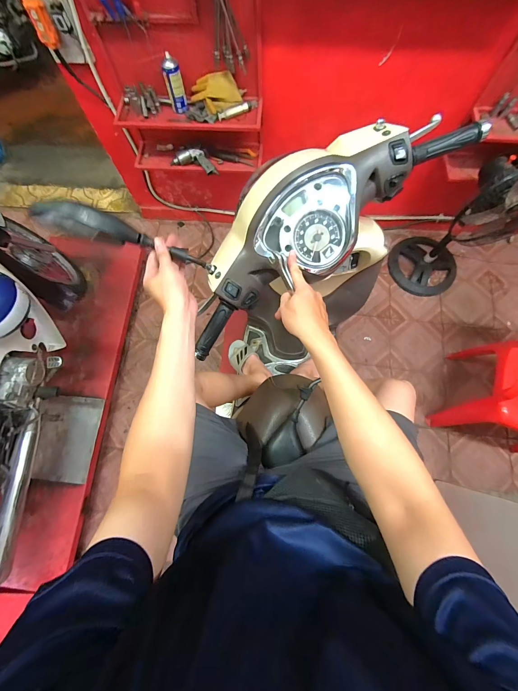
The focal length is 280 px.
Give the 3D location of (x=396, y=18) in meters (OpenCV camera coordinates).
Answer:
(0.484, -1.149, 1.000)

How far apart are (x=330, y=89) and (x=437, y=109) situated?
1.506 ft

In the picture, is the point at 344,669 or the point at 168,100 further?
the point at 168,100

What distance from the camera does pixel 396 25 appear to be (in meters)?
1.012

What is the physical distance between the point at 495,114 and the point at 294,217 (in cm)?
135.2

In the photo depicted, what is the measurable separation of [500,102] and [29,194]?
8.644ft

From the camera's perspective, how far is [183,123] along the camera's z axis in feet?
3.854

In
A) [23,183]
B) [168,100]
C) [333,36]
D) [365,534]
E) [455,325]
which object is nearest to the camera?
[365,534]

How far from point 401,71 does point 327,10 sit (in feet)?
1.196

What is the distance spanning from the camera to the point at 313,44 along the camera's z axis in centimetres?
107.1

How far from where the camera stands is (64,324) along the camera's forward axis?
131.0cm

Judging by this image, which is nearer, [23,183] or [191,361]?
[191,361]

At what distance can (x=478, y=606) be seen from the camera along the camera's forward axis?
0.228 meters

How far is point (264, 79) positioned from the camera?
1143 millimetres

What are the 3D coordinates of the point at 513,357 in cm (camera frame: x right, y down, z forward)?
(104.0, 5.1, 116.2)

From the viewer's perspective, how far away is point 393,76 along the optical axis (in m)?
1.139

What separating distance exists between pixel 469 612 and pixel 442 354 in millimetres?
1604

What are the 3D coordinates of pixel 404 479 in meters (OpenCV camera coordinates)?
(0.171, 0.157, 0.334)

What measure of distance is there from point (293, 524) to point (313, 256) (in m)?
0.429

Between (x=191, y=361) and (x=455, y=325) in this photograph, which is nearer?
(x=191, y=361)

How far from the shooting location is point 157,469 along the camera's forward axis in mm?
369

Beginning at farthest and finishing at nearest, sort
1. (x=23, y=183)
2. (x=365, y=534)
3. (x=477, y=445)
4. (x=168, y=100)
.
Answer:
(x=23, y=183), (x=477, y=445), (x=168, y=100), (x=365, y=534)

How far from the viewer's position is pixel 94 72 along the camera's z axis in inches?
44.69
